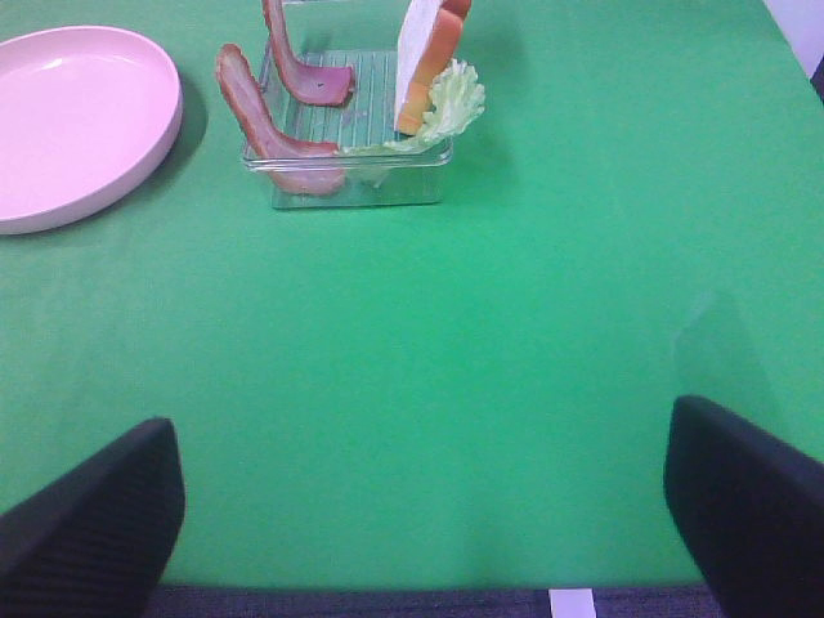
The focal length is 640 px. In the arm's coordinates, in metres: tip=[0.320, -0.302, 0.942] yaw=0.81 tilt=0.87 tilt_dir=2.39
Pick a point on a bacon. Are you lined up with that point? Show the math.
Bacon: pixel (259, 122)
Going straight down, the gripper lands at: (405, 568)
Gap right in the image ≈ -0.095 m
Gap up in the image ≈ 0.266 m
Image right, in the arm's axes = (cos(yaw), sin(yaw)) = (cos(0.81), sin(0.81)) = (0.689, 0.724)
Image up, in the arm's axes = (-sin(yaw), cos(yaw)) = (-0.724, 0.689)
Move = gap right × image right + gap up × image up = -0.095 × (0.689, 0.724) + 0.266 × (-0.724, 0.689) = (-0.258, 0.114) m
New position = tip + move = (0.320, -0.302) + (-0.258, 0.114) = (0.062, -0.188) m
Length of the move = √((-0.258)² + 0.114²) = 0.282 m
Lined up (within 0.02 m)? 0.282 ≥ 0.02, so no
